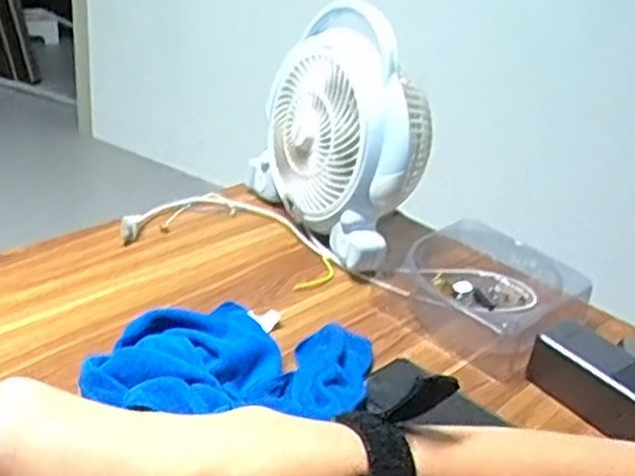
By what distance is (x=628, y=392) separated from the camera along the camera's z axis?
601 mm

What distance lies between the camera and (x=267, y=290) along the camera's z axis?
2.575 ft

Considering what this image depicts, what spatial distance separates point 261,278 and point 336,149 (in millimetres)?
169

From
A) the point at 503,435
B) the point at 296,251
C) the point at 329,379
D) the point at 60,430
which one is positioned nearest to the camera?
the point at 60,430

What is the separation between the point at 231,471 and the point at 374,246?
20.92 inches

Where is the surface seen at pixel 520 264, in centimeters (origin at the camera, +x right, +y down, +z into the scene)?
(23.3, 3.0, 84.8)

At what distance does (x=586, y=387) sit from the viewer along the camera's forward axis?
25.50 inches

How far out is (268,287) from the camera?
2.579 feet

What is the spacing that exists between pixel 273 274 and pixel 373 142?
0.594ft

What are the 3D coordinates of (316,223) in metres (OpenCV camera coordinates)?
(-0.001, -0.018, 0.880)

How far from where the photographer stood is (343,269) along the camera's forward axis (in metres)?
0.82

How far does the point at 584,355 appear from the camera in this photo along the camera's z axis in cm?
63.1

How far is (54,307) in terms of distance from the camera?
0.71m

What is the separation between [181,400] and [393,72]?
1.396 ft

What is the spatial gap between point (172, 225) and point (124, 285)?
0.455ft

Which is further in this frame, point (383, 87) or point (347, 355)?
point (383, 87)

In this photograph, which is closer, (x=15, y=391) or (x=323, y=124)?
(x=15, y=391)

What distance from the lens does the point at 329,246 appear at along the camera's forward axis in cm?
85.7

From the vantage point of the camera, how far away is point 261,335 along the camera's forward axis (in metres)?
0.66

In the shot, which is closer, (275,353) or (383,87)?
(275,353)

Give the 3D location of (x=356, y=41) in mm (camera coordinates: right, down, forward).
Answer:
(43, -216, 809)

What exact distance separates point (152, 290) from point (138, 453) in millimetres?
506

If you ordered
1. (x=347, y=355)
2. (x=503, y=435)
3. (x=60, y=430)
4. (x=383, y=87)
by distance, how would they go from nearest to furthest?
(x=60, y=430) < (x=503, y=435) < (x=347, y=355) < (x=383, y=87)
